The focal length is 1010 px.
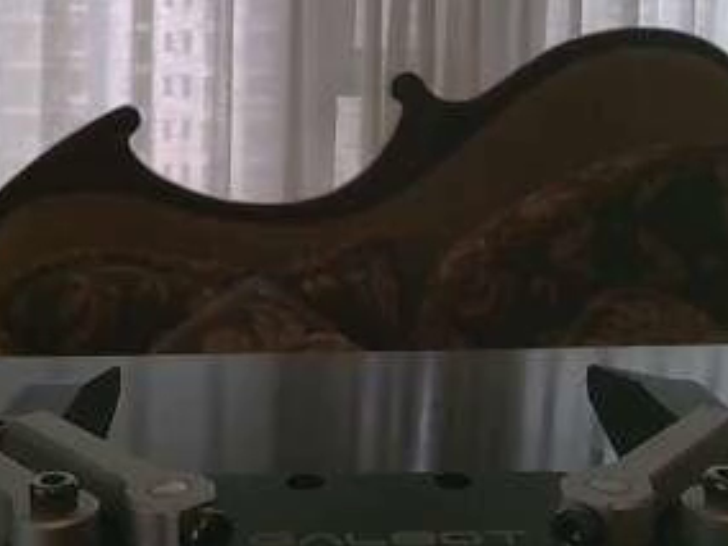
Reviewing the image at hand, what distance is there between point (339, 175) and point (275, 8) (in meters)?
0.45

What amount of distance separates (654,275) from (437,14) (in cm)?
103.4

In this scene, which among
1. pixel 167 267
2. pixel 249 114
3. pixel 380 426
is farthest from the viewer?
pixel 249 114

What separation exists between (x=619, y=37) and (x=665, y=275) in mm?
522

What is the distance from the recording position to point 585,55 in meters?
2.01

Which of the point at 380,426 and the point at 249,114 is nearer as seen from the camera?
the point at 380,426

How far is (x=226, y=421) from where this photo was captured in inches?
23.06

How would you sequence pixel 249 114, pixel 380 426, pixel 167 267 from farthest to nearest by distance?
pixel 249 114 → pixel 167 267 → pixel 380 426

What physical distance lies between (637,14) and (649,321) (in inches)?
49.99

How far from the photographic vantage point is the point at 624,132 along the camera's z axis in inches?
78.76

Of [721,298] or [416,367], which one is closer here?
[416,367]

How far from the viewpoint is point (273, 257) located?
185.0 centimetres

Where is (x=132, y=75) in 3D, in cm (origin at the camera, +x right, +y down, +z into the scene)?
(-56.5, -47.9, 239.6)

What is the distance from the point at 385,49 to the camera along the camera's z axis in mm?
2536

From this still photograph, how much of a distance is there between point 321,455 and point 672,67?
1.70m

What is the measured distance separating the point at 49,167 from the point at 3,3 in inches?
27.09

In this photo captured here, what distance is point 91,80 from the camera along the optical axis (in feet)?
7.80

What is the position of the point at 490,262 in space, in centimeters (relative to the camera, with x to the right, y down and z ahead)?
(21.8, -2.1, 178.3)

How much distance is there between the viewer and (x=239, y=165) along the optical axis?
98.69 inches

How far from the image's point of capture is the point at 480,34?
2.59 m

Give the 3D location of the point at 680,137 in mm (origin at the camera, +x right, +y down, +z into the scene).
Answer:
(601, -261, 1944)

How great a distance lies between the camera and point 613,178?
1838mm
